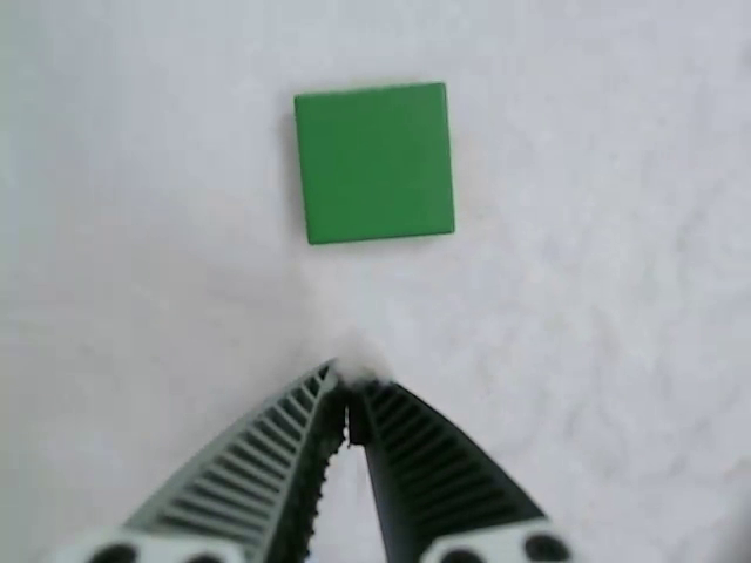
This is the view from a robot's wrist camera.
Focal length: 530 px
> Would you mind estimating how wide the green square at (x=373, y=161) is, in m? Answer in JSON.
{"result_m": 0.035}
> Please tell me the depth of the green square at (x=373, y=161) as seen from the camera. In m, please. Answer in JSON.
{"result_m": 0.122}
